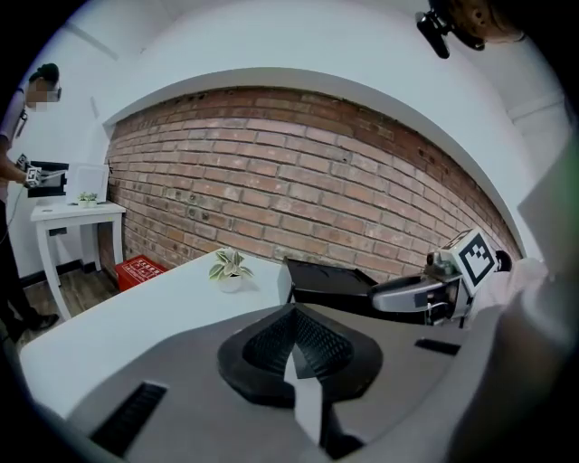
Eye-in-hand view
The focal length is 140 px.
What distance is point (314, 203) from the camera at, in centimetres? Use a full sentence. From the viewpoint of this photo, point (314, 203) is 47.5 cm away.
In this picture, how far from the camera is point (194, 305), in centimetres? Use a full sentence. Seen from the camera, point (194, 305) lies at a depth of 20.1 cm.
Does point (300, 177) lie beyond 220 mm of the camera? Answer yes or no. yes
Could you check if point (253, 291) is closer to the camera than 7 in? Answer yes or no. no
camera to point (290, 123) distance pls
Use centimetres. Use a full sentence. The range from the camera to point (290, 123) is 44.3 cm.
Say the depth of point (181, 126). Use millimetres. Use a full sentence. Point (181, 126) has a depth from the camera of 463 mm.
